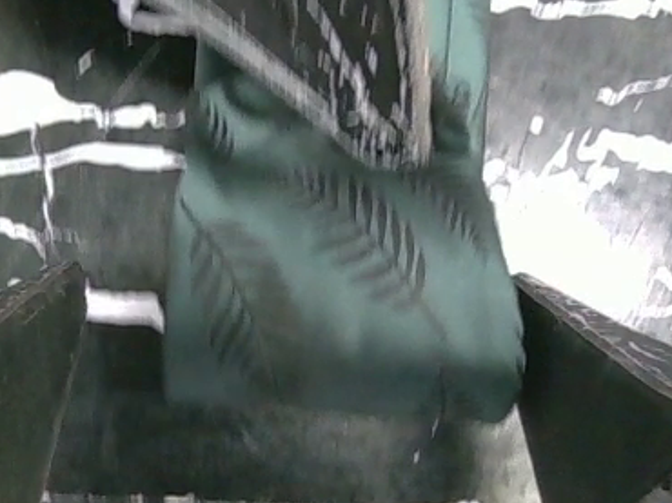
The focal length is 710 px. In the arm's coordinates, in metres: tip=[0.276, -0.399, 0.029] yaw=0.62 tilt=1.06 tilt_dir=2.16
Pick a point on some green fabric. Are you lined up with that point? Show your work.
Green fabric: pixel (340, 284)
Where the gripper would land if it went straight down: (295, 290)
Gap right in the picture ≈ 0.006 m
Gap up in the picture ≈ 0.000 m
Picture right, in the arm's axes = (cos(yaw), sin(yaw)) = (cos(0.62), sin(0.62)) = (0.814, 0.581)
Picture up, in the arm's axes = (-sin(yaw), cos(yaw)) = (-0.581, 0.814)
Move = gap right × picture right + gap up × picture up = 0.006 × (0.814, 0.581) + 0.000 × (-0.581, 0.814) = (0.005, 0.003) m
New position = tip + move = (0.276, -0.399) + (0.005, 0.003) = (0.281, -0.396) m
Distance to move = √(0.005² + 0.003²) = 0.006 m
Lined up (within 0.02 m)? 0.006 < 0.02, so yes
